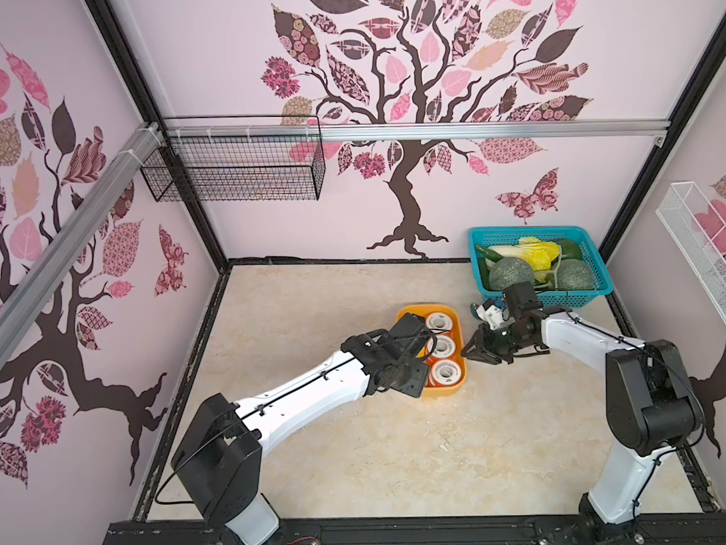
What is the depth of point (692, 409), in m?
0.509
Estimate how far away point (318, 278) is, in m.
1.203
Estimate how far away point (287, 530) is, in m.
0.675
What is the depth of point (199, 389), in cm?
97.9
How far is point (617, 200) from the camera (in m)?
1.123
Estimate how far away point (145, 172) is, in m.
0.834
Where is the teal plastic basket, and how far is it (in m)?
(480, 236), 1.183 m
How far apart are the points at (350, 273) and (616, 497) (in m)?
0.852
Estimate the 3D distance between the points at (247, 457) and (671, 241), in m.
0.961
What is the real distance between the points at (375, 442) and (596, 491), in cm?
43.9
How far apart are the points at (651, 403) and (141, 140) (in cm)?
103.6
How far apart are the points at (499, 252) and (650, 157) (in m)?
0.432
